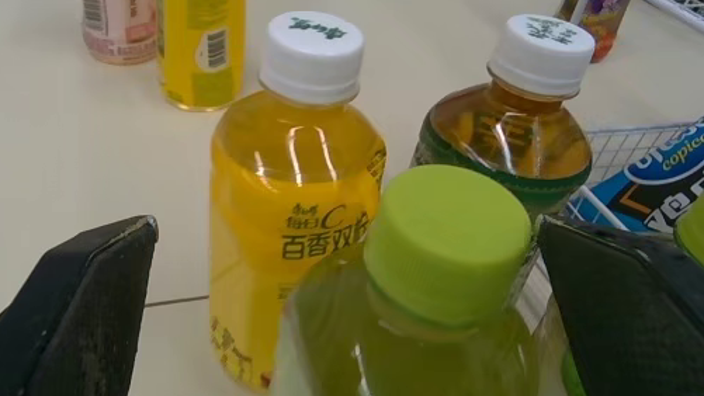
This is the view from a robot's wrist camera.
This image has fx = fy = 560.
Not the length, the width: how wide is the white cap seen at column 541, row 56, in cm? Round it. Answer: ~3cm
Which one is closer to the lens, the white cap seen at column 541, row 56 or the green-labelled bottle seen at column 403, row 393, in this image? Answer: the green-labelled bottle
